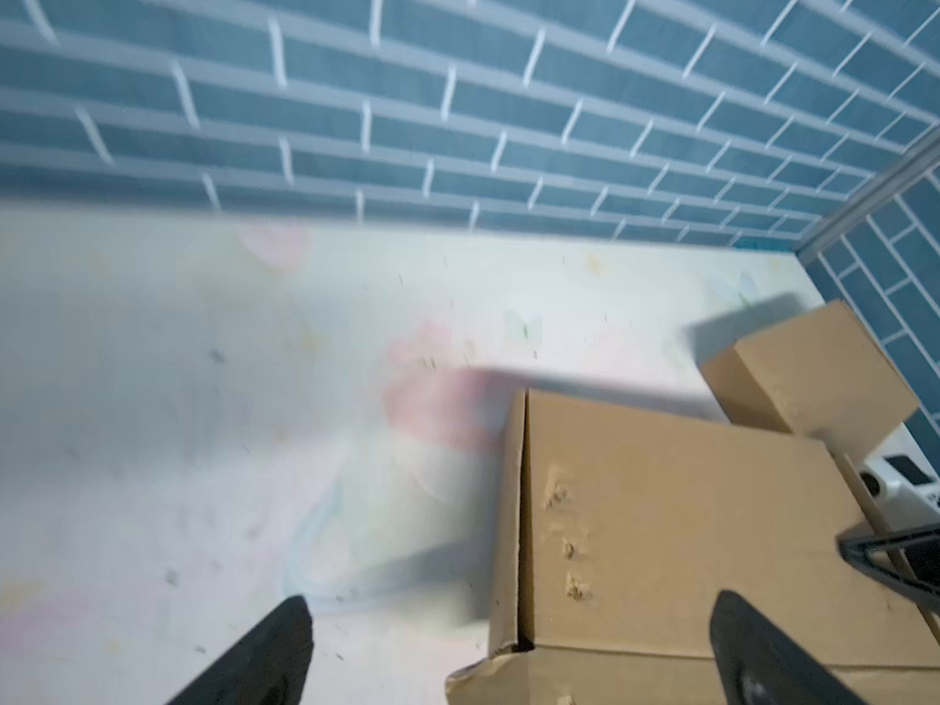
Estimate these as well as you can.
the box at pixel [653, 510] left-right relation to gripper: Right.
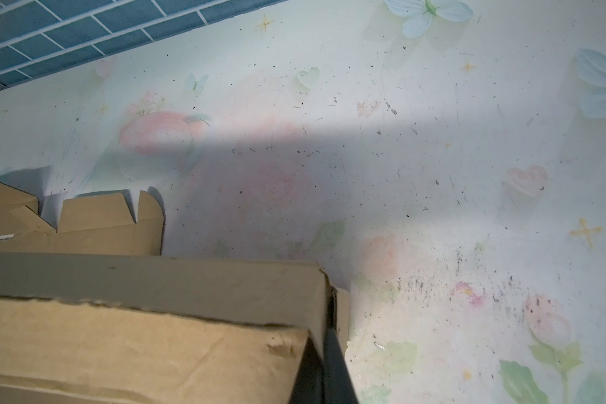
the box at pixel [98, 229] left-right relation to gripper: Left.
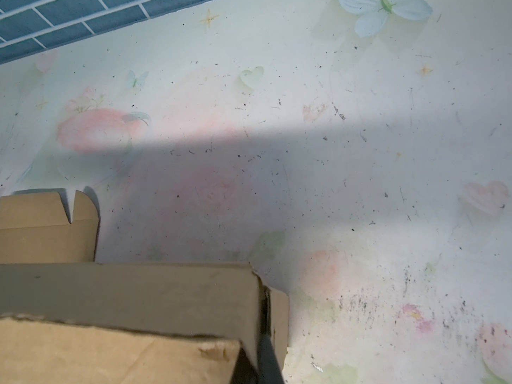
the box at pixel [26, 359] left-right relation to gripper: Left.
